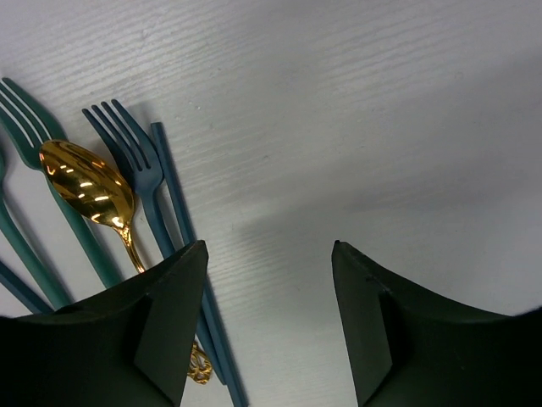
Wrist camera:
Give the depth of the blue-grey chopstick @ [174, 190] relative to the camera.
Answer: 168 mm
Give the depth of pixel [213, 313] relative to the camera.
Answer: 192 mm
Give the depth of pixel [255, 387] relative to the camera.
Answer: 209 mm
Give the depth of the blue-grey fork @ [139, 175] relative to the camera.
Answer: 166 mm
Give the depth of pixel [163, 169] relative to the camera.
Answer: 166 mm
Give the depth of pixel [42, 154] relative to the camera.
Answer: 144 mm
